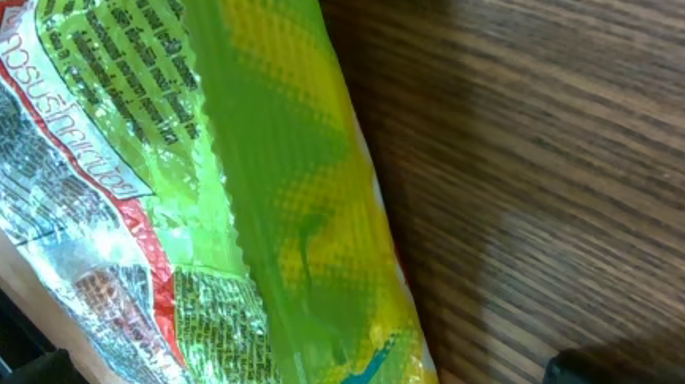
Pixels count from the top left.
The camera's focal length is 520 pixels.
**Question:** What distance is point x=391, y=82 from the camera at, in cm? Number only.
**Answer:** 9.3

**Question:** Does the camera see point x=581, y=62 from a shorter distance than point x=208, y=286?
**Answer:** yes

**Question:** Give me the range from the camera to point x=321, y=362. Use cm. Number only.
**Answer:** 9.6

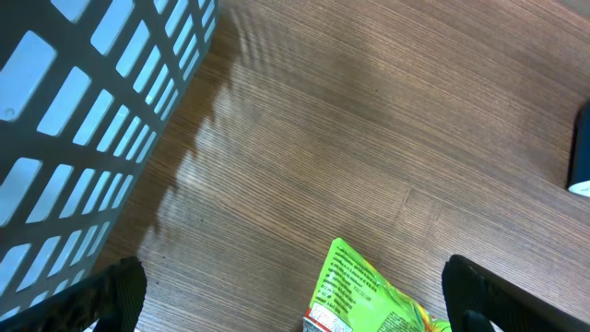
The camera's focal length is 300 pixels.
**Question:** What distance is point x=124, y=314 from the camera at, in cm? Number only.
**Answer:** 8.4

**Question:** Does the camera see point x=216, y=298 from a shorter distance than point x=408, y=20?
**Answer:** yes

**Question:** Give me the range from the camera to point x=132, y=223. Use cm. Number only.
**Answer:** 26.4

